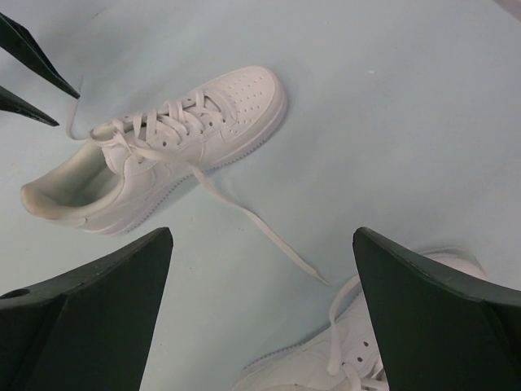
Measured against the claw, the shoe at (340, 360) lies right.
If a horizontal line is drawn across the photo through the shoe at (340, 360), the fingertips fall above it.
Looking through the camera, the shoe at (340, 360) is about 23.2 cm away.
